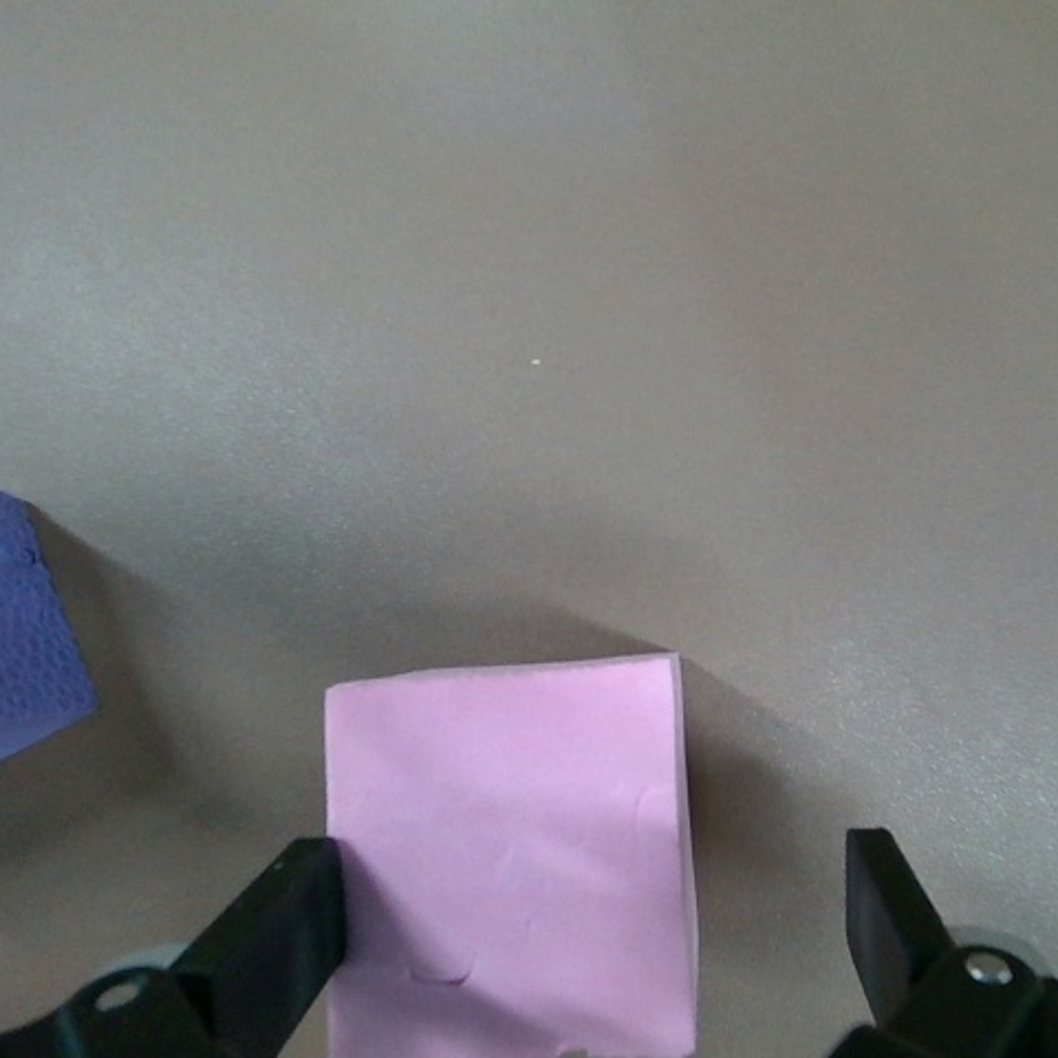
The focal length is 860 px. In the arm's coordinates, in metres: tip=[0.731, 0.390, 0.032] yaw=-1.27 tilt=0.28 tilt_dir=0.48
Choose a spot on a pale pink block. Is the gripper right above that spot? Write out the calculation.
Pale pink block: pixel (508, 803)
Spot straight below the gripper: (597, 843)
Error right in the picture ≈ -0.011 m
Error up in the picture ≈ 0.013 m
Picture right, in the arm's axes = (cos(yaw), sin(yaw)) = (cos(-1.27), sin(-1.27)) = (0.296, -0.955)
Picture up, in the arm's axes = (-sin(yaw), cos(yaw)) = (0.955, 0.296)
Move = error right × picture right + error up × picture up = -0.011 × (0.296, -0.955) + 0.013 × (0.955, 0.296) = (0.009, 0.014) m
Goal = tip + move = (0.731, 0.390) + (0.009, 0.014) = (0.740, 0.404) m
Distance to move = √(0.009² + 0.014²) = 0.017 m
Lined up (within 0.02 m)? 0.017 < 0.02, so yes
